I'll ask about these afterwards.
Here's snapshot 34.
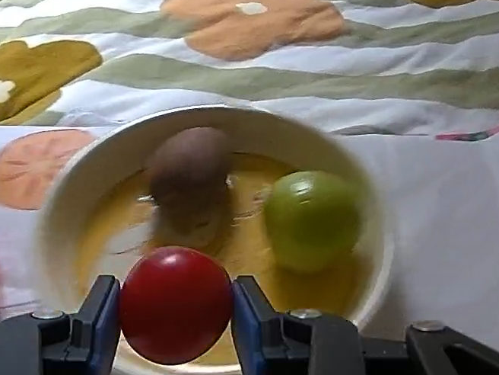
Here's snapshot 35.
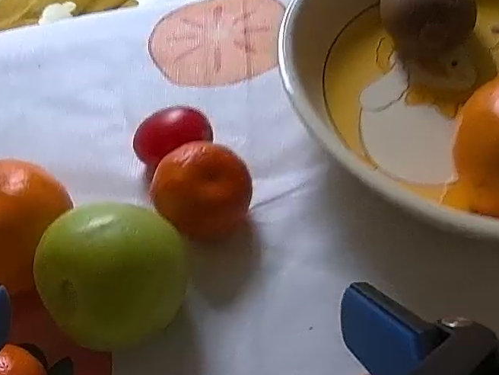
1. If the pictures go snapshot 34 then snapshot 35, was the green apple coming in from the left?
no
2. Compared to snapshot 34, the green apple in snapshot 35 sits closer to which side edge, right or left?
left
